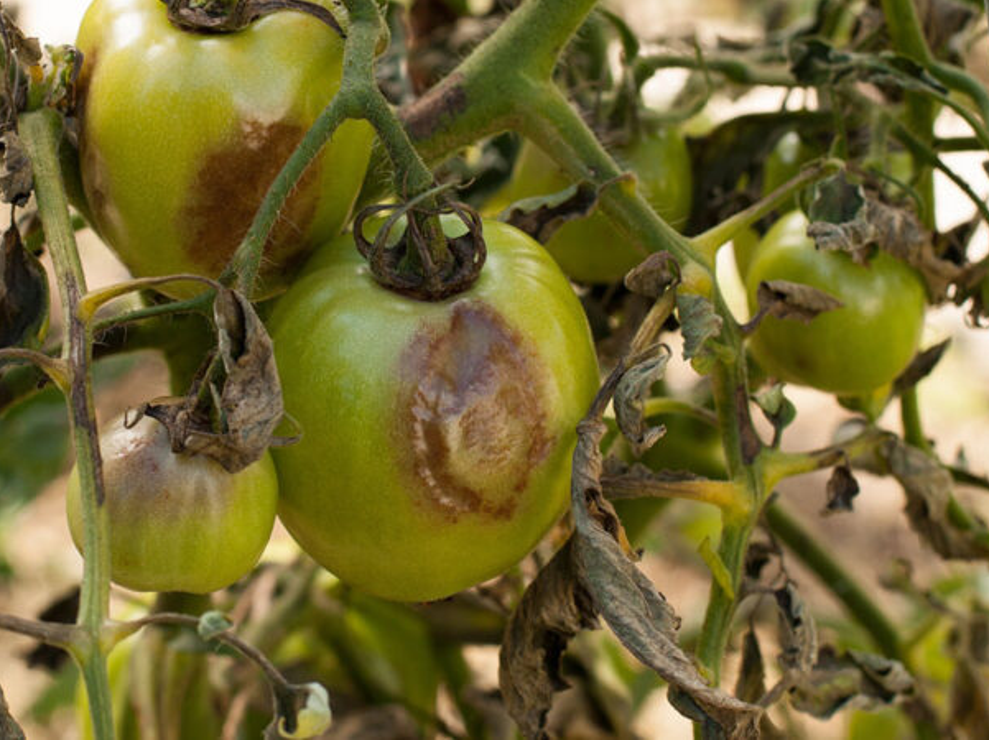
Query: For a two-finger grasp, how wide is the green tomato at (x=428, y=418), in mm? Just the number.
Result: 74
Query: I'd like the distance from the camera to the green stem at (x=79, y=405). I need it in mm. Just the number.
Result: 344
